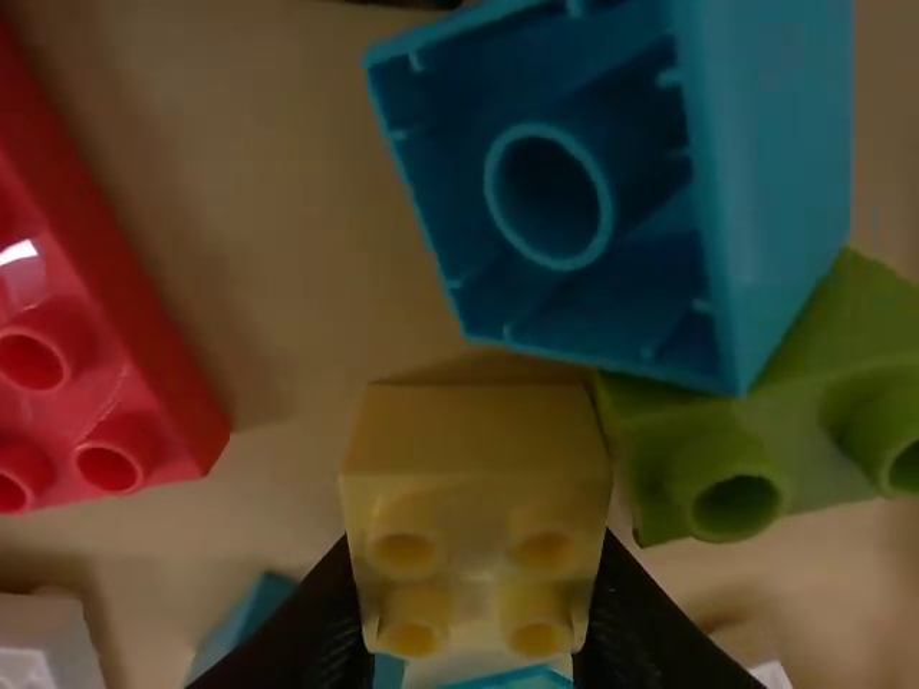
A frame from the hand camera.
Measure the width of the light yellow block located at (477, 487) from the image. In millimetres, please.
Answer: Approx. 31 mm.
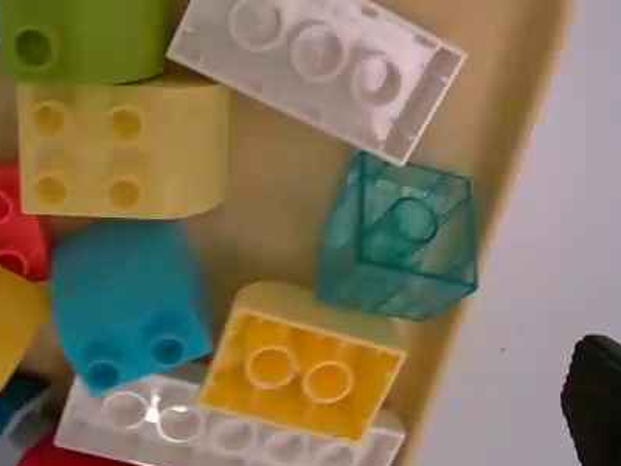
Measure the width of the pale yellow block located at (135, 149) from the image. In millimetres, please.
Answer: Approx. 30 mm.
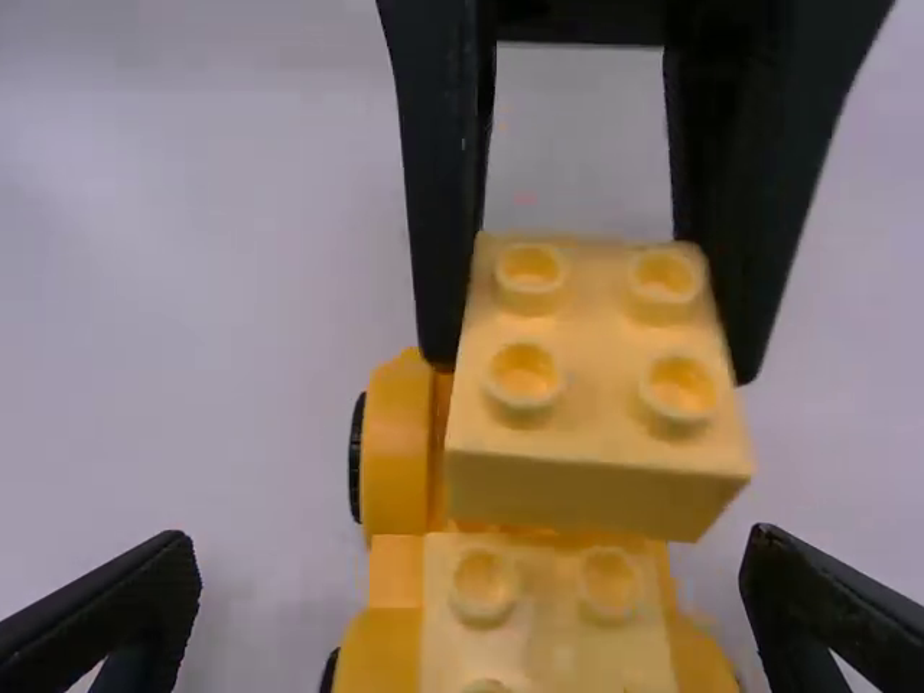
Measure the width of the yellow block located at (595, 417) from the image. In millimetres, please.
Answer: Approx. 33 mm.
